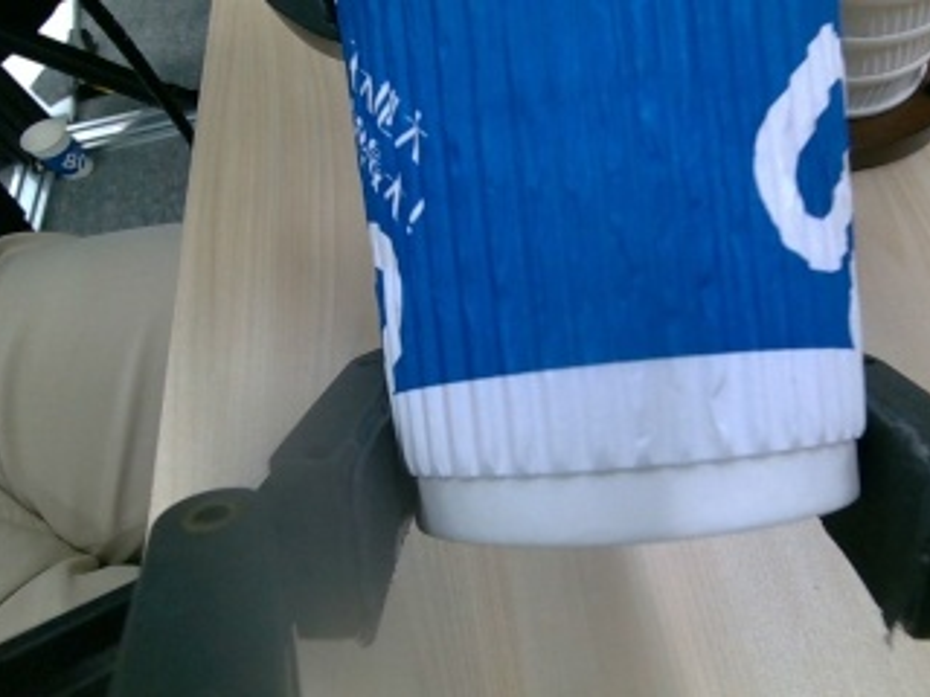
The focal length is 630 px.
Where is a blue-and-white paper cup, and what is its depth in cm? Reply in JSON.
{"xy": [600, 137], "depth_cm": 6.0}
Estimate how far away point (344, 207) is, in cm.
25.2
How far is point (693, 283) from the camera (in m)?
0.062
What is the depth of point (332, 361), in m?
0.217
